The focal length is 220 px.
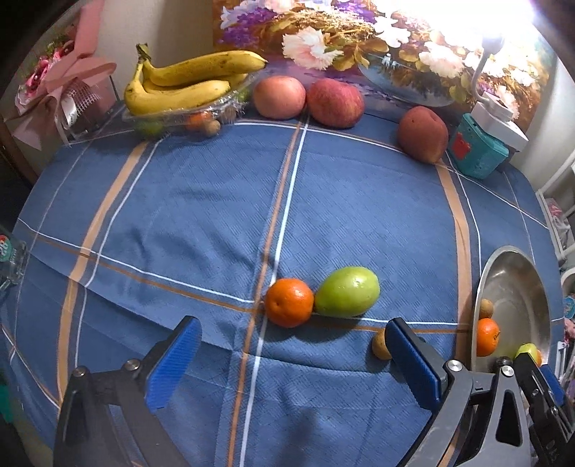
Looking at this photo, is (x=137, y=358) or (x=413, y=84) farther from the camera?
(x=413, y=84)

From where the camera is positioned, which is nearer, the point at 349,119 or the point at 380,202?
the point at 380,202

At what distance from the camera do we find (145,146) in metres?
0.24

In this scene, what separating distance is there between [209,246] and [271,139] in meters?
0.15

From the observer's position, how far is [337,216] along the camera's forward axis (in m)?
0.20

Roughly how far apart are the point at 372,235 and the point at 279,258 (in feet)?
0.30

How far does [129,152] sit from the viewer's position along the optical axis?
240mm

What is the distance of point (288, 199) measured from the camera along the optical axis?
21.1 centimetres

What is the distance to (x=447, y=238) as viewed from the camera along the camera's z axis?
199 mm

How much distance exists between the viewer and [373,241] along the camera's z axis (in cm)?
19.7

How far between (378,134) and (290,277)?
0.24 m

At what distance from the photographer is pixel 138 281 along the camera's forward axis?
171 millimetres

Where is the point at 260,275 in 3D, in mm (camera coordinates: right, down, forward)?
(-26, 19, 181)

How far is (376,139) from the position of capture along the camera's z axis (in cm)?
26.1

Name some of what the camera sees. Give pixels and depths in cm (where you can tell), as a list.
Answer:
- green mango (347, 297): 14.4 cm
- orange (289, 303): 14.7 cm
- small brown fruit (380, 346)
- teal box (477, 150)
- reddish fruit (423, 134): 21.3 cm

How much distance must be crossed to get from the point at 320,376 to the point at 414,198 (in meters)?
0.21

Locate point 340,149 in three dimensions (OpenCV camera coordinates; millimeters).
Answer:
(61, -125, 243)

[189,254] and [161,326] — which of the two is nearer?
[161,326]
